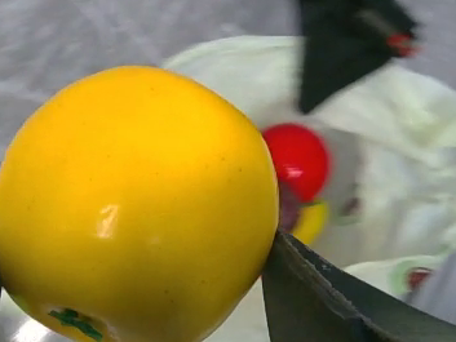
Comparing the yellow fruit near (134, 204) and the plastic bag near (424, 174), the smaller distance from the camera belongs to the yellow fruit.
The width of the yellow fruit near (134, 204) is 71 mm.
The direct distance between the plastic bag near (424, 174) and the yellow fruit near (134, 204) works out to 343 mm.
